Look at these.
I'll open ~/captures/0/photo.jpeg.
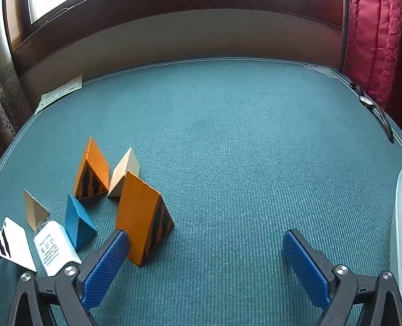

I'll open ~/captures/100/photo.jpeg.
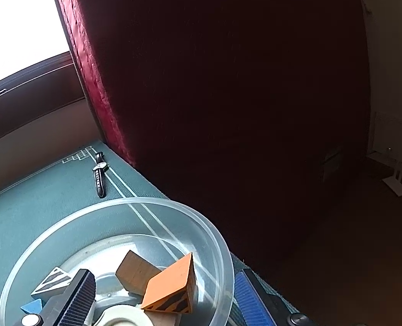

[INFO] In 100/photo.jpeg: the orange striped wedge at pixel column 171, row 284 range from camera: 14.6 centimeters
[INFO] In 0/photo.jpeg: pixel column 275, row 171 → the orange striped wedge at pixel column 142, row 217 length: 11.2 centimeters
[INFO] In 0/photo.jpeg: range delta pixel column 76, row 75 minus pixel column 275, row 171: 27.6 centimeters
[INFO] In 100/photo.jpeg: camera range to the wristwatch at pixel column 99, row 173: 38.2 centimeters
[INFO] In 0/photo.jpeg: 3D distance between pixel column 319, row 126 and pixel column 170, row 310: 23.5 centimeters
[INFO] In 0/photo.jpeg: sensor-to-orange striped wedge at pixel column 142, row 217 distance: 10.3 centimeters
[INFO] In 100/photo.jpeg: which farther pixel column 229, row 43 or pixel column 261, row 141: pixel column 261, row 141
